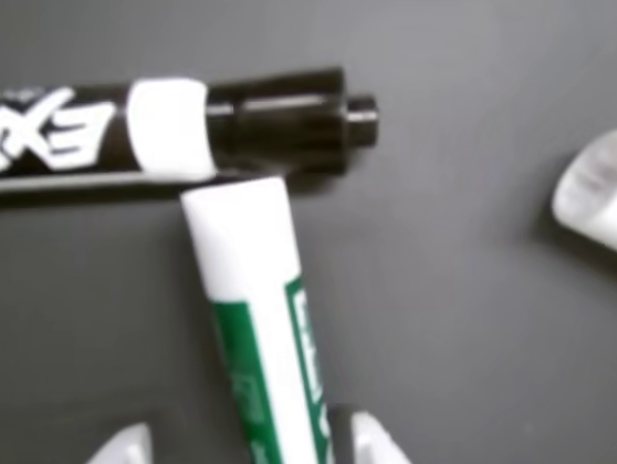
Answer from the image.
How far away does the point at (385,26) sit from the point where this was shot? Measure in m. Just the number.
0.069
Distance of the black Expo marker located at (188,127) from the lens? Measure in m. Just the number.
0.061
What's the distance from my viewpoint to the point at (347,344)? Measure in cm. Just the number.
8.3
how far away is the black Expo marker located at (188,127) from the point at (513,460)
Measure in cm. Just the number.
9.9
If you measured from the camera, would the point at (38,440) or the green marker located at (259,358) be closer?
green marker located at (259,358)
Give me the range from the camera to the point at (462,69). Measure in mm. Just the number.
70
